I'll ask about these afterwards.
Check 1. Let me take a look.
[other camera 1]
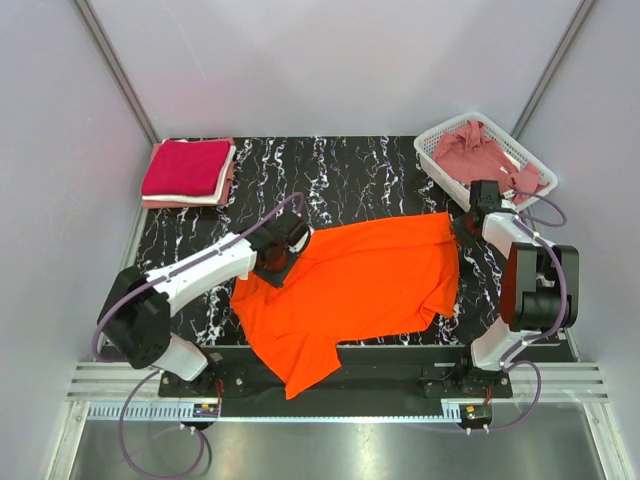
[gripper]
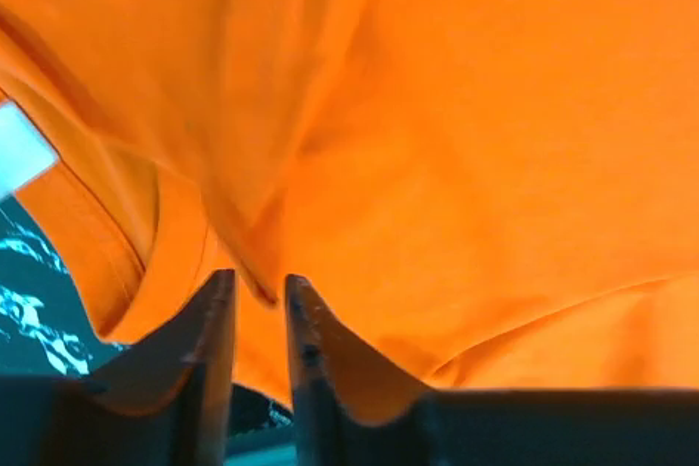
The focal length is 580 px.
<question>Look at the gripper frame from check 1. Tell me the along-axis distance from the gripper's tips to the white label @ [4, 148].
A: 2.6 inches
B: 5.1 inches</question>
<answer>A</answer>
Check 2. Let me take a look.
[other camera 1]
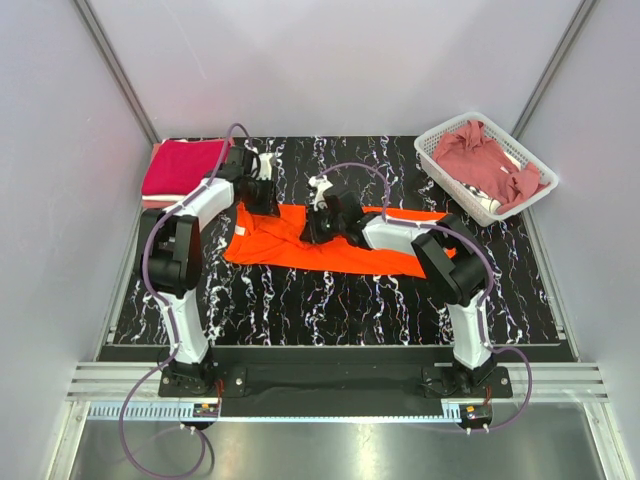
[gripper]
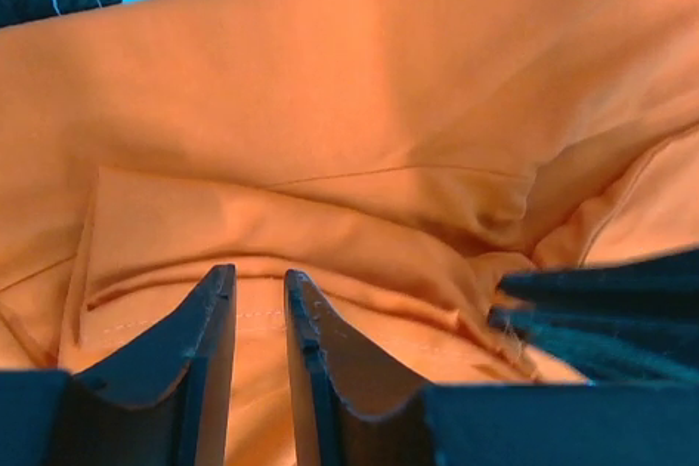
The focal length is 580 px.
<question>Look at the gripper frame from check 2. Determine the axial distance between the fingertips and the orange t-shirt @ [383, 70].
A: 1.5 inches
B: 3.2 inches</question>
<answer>B</answer>
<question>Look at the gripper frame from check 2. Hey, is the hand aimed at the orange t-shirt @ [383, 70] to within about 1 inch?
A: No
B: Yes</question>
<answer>A</answer>
